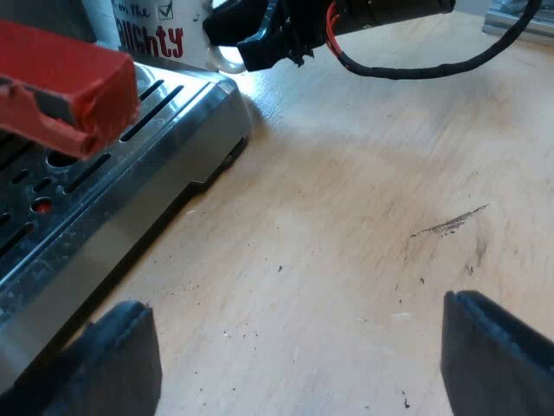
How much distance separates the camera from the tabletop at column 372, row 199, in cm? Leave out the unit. 36.1
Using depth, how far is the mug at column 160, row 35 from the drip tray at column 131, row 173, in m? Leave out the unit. 0.160
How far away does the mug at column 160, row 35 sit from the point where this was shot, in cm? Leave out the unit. 40.5
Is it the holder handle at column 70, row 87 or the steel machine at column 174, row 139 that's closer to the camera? holder handle
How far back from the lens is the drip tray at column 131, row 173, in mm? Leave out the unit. 294
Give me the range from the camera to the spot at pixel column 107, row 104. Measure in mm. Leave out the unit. 109
